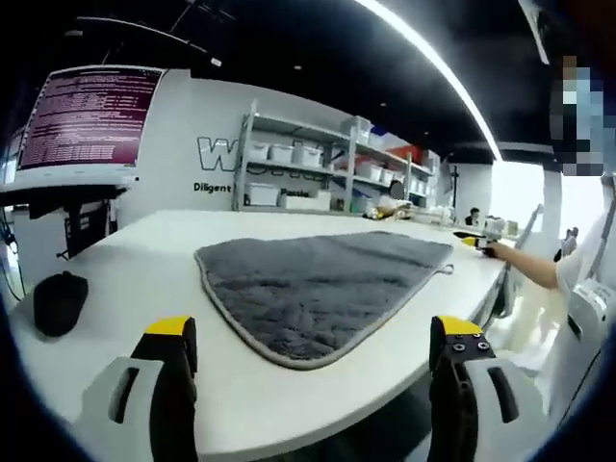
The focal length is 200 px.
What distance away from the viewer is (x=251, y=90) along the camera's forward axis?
2.486m

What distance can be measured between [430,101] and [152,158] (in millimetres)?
4311

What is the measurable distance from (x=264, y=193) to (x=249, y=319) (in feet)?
8.173

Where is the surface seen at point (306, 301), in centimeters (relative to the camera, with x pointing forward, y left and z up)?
(20.3, 0.6, -7.4)

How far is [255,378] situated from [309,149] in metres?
2.631

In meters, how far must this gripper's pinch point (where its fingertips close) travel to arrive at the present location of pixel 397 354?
0.087

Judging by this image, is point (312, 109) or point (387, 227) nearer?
point (387, 227)

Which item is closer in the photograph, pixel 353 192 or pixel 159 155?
pixel 159 155

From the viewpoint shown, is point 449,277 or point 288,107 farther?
point 288,107

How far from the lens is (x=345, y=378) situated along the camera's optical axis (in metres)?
0.110

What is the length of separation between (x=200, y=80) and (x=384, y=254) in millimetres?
3256

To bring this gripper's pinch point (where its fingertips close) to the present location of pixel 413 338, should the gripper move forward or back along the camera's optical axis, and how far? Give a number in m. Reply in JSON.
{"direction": "forward", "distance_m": 0.028}

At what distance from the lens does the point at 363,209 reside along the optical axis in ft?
10.667

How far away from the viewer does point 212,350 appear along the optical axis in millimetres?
117

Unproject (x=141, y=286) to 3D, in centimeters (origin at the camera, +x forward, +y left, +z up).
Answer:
(17.5, 20.7, -6.8)

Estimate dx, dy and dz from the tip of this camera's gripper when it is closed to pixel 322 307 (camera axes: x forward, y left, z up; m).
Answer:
(0.070, -0.013, -0.027)

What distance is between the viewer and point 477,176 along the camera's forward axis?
172.43 inches

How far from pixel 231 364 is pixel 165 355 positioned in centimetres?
5.4

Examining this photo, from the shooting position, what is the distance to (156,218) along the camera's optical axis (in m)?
0.636

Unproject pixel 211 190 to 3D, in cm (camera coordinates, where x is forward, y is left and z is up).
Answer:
(251.6, 138.1, 55.1)

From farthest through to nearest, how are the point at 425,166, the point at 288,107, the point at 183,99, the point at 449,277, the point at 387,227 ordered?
the point at 425,166 > the point at 288,107 > the point at 183,99 > the point at 387,227 > the point at 449,277

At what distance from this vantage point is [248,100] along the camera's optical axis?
2501mm

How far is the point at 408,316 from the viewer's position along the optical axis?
0.628 ft

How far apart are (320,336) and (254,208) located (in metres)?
2.368

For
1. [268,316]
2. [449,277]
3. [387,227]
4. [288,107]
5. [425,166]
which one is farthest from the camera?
[425,166]

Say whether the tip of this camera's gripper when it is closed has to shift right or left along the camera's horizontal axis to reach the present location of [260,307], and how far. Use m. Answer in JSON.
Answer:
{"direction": "left", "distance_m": 0.047}

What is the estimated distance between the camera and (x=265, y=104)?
264.2cm
